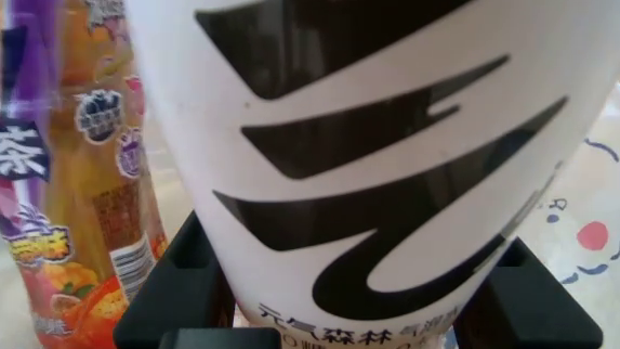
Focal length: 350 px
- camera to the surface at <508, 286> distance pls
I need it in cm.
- 7.5 cm.
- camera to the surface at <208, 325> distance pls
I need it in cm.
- 7.1 cm.
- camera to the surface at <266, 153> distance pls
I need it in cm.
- 4.8 cm.
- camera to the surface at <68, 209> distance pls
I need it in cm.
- 13.1 cm.
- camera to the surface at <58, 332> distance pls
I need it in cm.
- 15.2 cm.
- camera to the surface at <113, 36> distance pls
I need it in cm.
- 12.2 cm.
